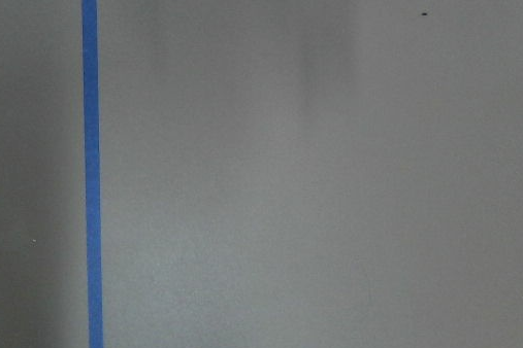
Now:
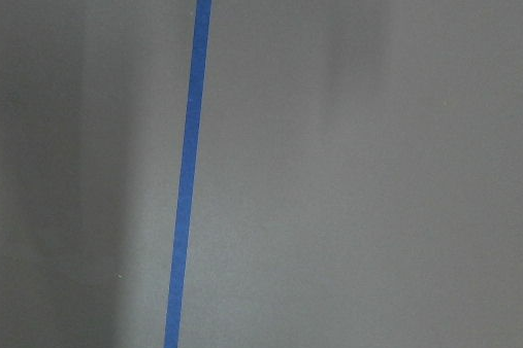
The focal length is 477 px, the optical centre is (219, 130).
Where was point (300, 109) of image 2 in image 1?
[201, 50]
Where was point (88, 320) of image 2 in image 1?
[6, 290]
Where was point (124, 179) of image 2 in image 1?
[27, 140]
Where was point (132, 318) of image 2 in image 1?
[52, 283]
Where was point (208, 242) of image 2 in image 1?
[122, 196]
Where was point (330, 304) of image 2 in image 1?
[253, 245]
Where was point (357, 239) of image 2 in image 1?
[272, 176]
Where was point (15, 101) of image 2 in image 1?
out of view
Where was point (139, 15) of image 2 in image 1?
out of view
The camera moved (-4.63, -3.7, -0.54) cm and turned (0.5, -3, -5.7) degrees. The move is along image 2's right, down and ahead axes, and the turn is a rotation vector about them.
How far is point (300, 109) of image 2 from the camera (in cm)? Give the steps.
In image 1: (201, 50)
Lens distortion: small
Corrected for the turn = (201, 50) rotated by (-0.5, 3, 5.7) degrees = (234, 54)
Parallax in x = 234 - 300 = -66 px
Pixels from centre = 234 - 219 = 15 px
Depth = (focal length * move right - pixels from centre * move ahead) / parallax = (477 * (-4.63) - 15 * (-0.54)) / (-66) = (-2208.51 - (-8.1)) / (-66) = -2200.41 / (-66) = 33.3 cm
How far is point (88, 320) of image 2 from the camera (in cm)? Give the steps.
In image 1: (6, 290)
Lens distortion: small
Corrected for the turn = (6, 290) rotated by (-0.5, 3, 5.7) degrees = (20, 271)
Parallax in x = 20 - 88 = -68 px
Pixels from centre = 20 - 219 = -199 px
Depth = (focal length * move right - pixels from centre * move ahead) / parallax = (477 * (-4.63) - (-199) * (-0.54)) / (-68) = (-2208.51 - 107.46) / (-68) = -2315.97 / (-68) = 34.1 cm
